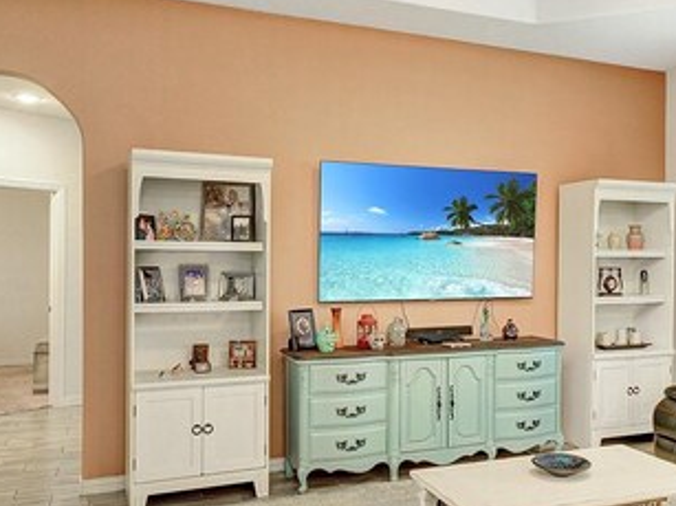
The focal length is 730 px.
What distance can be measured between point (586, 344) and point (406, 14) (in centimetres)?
259

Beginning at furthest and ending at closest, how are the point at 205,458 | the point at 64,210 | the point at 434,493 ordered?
1. the point at 64,210
2. the point at 205,458
3. the point at 434,493

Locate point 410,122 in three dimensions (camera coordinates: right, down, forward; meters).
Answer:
(0.53, -0.92, 5.14)

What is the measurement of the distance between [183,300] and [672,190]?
3.61 m

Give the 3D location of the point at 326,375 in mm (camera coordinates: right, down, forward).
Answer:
(-53, 737, 4377)

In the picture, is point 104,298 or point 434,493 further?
point 104,298

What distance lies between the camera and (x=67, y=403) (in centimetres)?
729

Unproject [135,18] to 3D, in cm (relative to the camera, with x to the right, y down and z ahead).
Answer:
(-117, -138, 462)

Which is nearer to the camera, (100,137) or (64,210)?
(100,137)

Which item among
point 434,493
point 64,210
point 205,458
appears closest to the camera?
point 434,493

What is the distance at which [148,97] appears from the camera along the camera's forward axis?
4.63 m

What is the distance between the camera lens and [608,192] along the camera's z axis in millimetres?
5091

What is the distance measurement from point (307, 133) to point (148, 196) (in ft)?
3.55

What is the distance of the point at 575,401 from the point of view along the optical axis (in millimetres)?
5115

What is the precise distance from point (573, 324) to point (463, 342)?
3.13ft

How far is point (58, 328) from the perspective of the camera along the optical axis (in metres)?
7.36

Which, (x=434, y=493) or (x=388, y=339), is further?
(x=388, y=339)

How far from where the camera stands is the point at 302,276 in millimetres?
4897

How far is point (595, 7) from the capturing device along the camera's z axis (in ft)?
15.0

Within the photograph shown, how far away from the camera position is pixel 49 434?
241 inches

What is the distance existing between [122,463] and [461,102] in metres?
3.29

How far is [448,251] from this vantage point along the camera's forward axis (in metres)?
5.16

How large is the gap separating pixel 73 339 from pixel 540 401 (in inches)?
185
